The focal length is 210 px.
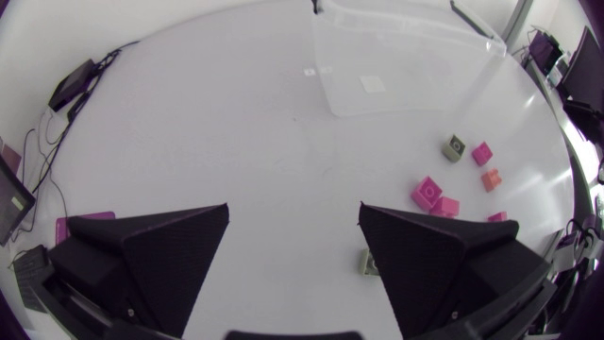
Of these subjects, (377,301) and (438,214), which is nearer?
(377,301)

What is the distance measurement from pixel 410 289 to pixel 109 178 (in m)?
0.43

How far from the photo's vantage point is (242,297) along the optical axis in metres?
0.20

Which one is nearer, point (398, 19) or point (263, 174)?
point (398, 19)

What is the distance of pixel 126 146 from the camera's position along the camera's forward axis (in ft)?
1.01

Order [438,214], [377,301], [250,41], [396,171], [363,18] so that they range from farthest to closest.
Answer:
1. [250,41]
2. [396,171]
3. [438,214]
4. [377,301]
5. [363,18]

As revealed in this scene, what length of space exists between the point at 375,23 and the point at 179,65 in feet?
1.37

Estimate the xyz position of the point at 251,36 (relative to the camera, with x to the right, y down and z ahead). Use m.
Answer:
(-0.095, -0.269, 0.431)

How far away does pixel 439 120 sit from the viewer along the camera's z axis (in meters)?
0.31

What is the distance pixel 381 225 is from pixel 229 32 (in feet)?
1.73

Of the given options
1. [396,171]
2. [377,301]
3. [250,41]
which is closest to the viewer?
[377,301]

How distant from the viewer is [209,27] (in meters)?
0.47

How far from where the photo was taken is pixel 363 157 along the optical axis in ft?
0.93

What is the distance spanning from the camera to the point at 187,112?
332 millimetres

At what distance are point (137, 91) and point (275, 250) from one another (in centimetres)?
44.4

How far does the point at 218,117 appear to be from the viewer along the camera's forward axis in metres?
0.32

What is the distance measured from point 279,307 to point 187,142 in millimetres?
266

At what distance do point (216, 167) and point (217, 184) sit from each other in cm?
2.5

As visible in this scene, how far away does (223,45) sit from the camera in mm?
421

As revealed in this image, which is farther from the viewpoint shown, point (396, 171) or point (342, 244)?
point (396, 171)

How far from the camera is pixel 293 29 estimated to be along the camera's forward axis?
0.44 m

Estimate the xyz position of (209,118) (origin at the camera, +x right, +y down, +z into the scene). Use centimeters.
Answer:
(-13.5, -5.7, 32.3)

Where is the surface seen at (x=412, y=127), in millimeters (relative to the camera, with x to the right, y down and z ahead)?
(191, -42, 302)
